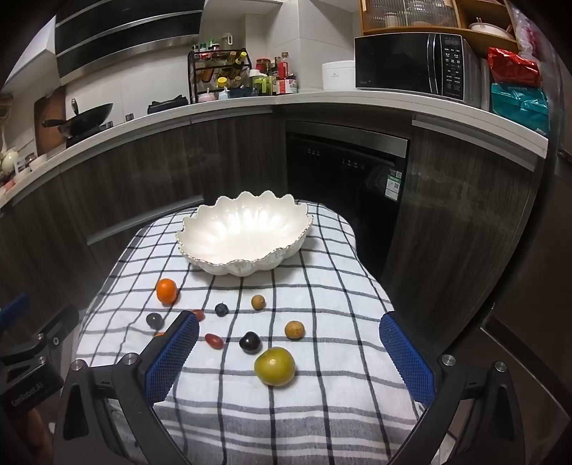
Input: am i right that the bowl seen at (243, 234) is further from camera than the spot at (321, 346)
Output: Yes
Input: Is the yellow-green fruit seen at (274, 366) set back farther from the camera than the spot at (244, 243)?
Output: No
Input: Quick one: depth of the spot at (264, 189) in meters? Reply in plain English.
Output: Along the camera's viewing axis, the spot at (264, 189) is 1.032 m out.
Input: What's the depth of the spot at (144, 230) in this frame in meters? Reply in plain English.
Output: Seen from the camera, the spot at (144, 230) lies at a depth of 0.546 m.
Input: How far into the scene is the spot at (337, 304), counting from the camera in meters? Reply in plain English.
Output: The estimated depth of the spot at (337, 304) from the camera is 0.334 m.
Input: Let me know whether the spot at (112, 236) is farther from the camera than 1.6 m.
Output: No
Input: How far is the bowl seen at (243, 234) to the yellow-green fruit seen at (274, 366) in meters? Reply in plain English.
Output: The distance separating the bowl seen at (243, 234) and the yellow-green fruit seen at (274, 366) is roughly 0.346 m.
